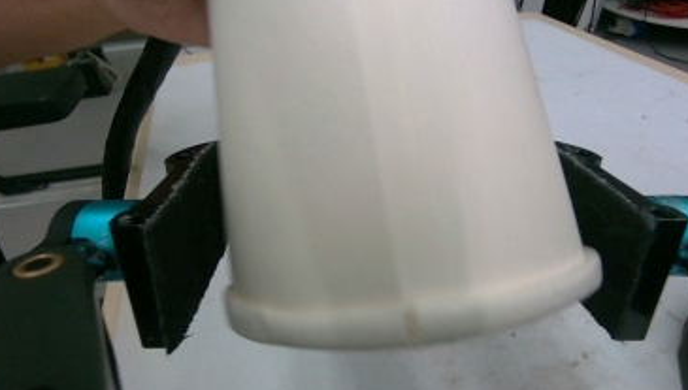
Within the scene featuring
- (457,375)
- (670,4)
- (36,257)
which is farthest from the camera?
(670,4)

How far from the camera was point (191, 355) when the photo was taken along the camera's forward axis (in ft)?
0.620

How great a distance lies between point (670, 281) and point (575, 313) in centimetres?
5.9

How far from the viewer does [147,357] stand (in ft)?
0.620

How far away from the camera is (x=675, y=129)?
332mm

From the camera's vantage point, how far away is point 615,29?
2.520 metres

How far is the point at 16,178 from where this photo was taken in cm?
126.4

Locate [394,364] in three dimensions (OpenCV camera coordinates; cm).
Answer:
(2.3, 7.5, 18.3)

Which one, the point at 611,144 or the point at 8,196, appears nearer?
the point at 611,144

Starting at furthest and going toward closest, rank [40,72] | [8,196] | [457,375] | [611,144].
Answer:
[8,196]
[40,72]
[611,144]
[457,375]

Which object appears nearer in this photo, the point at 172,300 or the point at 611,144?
the point at 172,300

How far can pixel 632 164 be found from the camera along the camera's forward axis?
29.5cm

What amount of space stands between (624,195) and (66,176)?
1.585 m

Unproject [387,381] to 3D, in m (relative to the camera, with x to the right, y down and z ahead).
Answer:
(0.019, 0.080, 0.177)

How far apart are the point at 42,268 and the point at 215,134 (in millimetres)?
292

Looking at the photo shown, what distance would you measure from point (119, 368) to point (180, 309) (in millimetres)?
135

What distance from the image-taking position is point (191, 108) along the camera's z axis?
1.270ft

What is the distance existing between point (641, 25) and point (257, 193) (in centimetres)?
319.0

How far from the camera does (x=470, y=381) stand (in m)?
0.176

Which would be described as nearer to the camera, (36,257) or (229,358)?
(36,257)

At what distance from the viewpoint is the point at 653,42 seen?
95.14 inches

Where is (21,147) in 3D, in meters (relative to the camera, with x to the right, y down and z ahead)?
(-1.195, -0.175, 1.506)

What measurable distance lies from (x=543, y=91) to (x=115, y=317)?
0.395m
